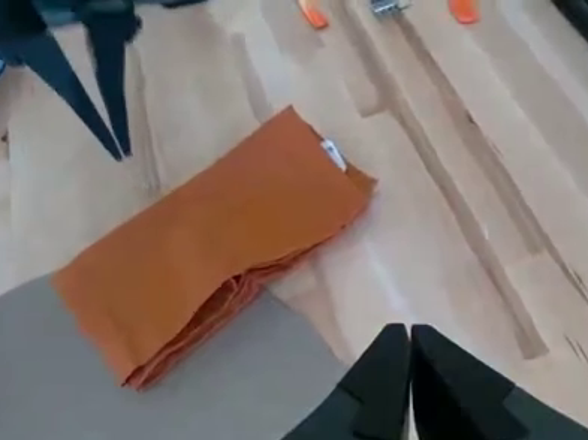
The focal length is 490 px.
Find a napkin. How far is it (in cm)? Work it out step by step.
Pixel: (217, 238)
Opposite edges: (90, 339), (325, 151)
Span in the image = sqrt((325 - 90)**2 + (339 - 151)**2) = 301 px
True span ~ 22.6 cm
Distance from the camera = focal length * true span / span in the image = 490 * 22.6 / 301 = 36.8 cm
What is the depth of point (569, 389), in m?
0.316
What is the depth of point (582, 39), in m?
0.457
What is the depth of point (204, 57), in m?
0.480
